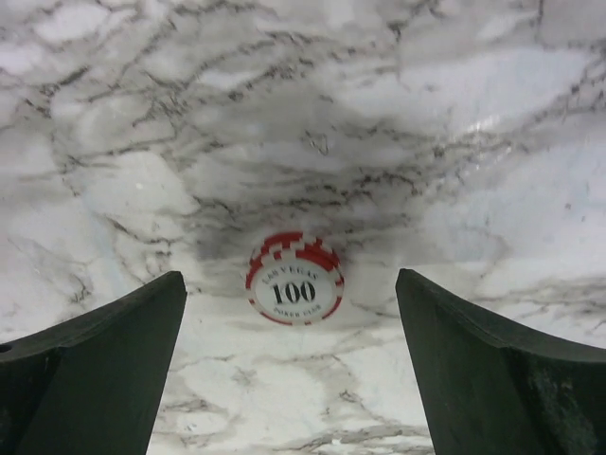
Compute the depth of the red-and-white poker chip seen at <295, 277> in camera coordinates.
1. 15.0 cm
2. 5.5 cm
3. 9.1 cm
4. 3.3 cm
1
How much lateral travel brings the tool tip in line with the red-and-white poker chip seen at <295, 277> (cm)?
right: 0.2 cm
